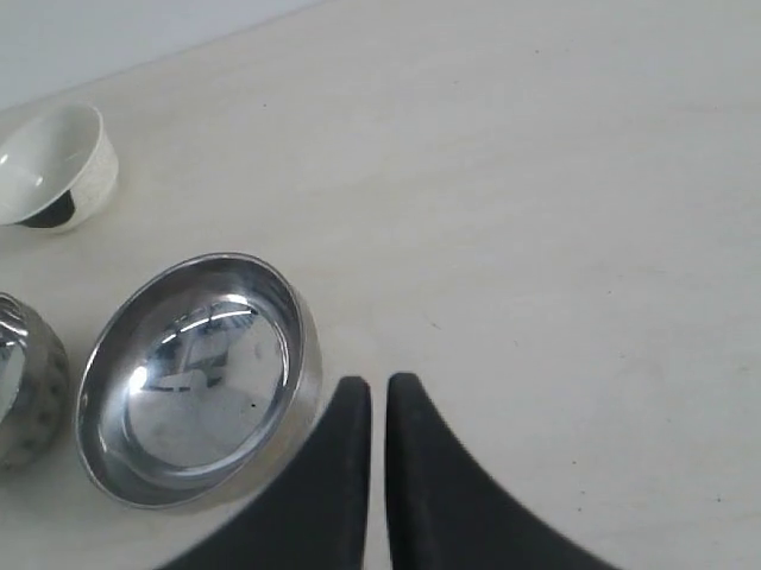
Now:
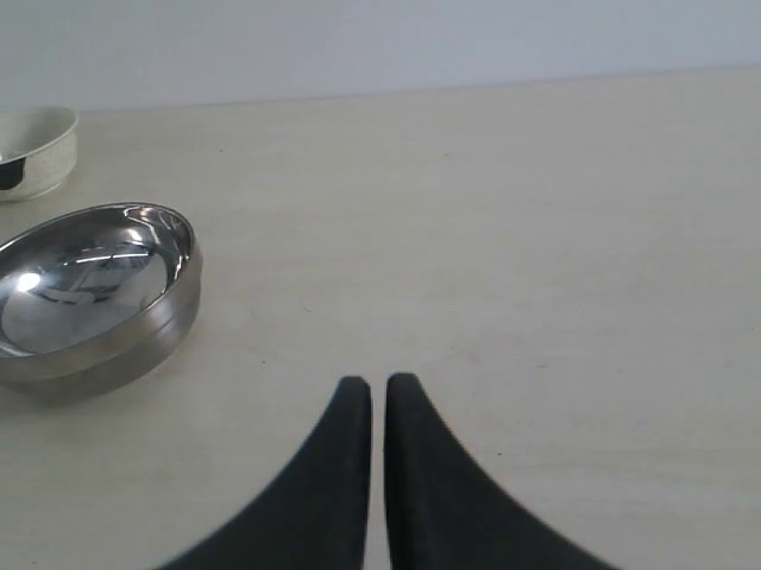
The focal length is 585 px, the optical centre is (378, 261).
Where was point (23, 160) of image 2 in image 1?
[69, 192]
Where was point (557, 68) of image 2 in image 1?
out of view
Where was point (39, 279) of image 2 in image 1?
[146, 371]
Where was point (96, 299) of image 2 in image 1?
[210, 381]
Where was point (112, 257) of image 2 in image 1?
[210, 319]
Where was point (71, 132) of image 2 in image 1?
[102, 136]
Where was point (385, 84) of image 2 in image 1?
out of view
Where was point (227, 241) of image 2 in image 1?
[314, 240]
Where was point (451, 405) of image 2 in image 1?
[643, 440]
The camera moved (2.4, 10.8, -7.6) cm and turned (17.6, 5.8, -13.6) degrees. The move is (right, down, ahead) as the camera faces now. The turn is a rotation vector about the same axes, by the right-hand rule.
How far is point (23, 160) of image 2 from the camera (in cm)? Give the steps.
Match in image 1: (69, 192)
Lens distortion: small
Without the rotation = (69, 192) rotated by (-17.6, -5.8, 13.6) degrees = (-3, 290)
Shift in y = 290 - 160 = 130 px
Pixels from centre = 290 - 261 = 29 px
Depth = (focal length × move down - pixels from centre × move ahead) / shift = (585 × 10.8 - 29 × (-7.6)) / 130 = (6318 - (-220.4)) / 130 = 6538.4 / 130 = 50.3 cm
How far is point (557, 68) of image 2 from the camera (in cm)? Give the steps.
Match in image 1: out of view, so can't triangulate
Depth by eye ≈ 62.7 cm
